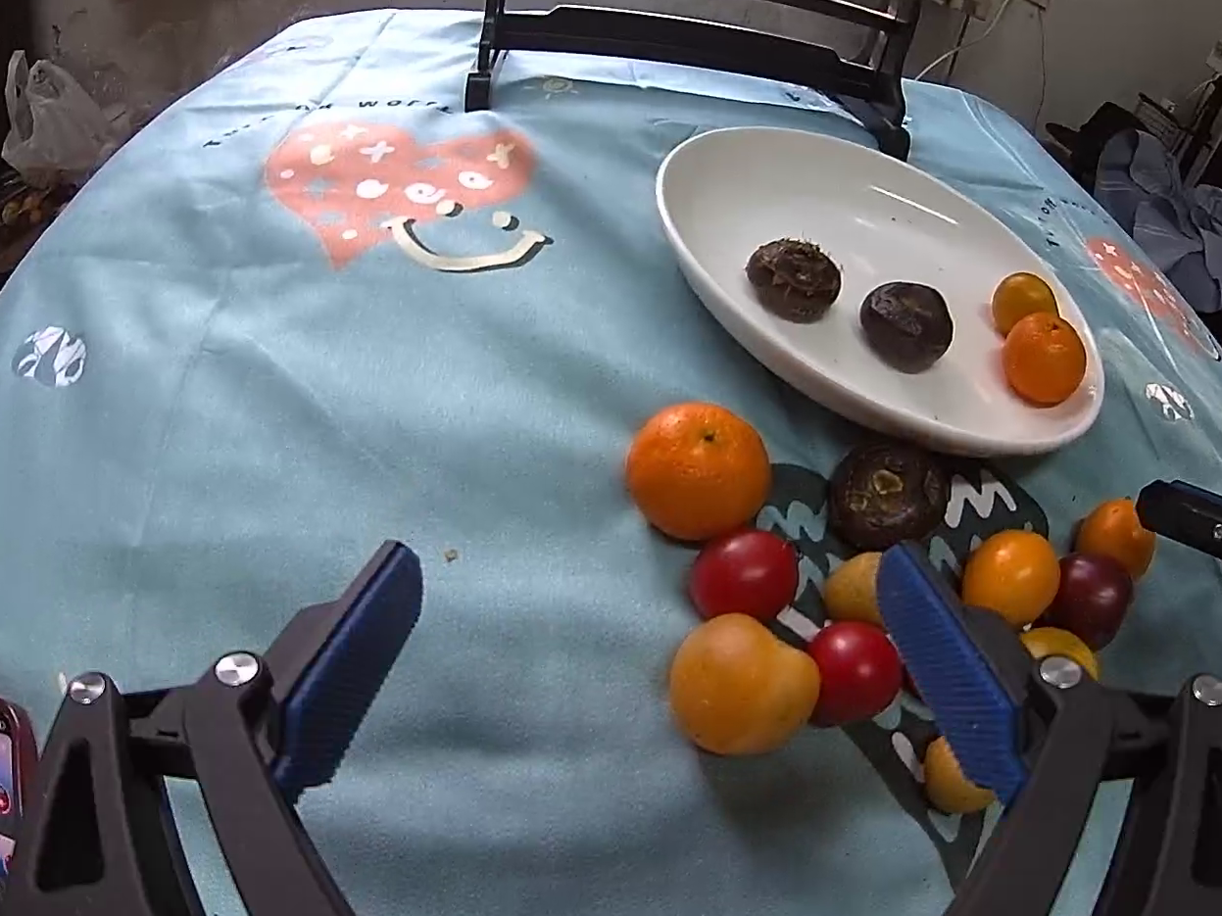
**A person stands opposite the camera, facing it. Is 'reach left from the dark mottled brown fruit near (889, 492)' the right advice for getting the orange near (698, 469)?**
no

**Scanning the image left to right, which of the dark mottled brown fruit near (889, 492) or the orange near (698, 469) would the arm reach last?**
the dark mottled brown fruit

